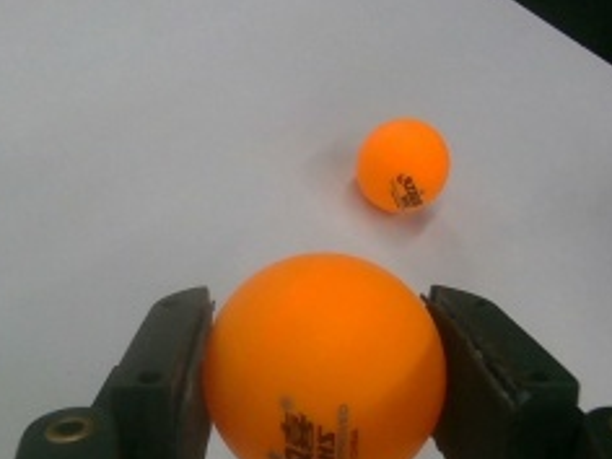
Prompt: With focus locked on the loose ball at (405, 167), does the held orange ball at (325, 372) sit behind the focus or in front of the focus?
Response: In front of the focus.

Prompt: Moving at the same steady speed straight from the camera, which could the gripper reach first, the held orange ball at (325, 372) or the loose ball at (405, 167)?
Response: The held orange ball.

Prompt: Which of the loose ball at (405, 167) or the held orange ball at (325, 372) sits with a smaller gap to the image's lower border?
Response: The held orange ball.

Prompt: If the robot collected items in top-down order as shown in the photo, which of the loose ball at (405, 167) or the held orange ball at (325, 372) would be collected earlier?
Response: The loose ball.

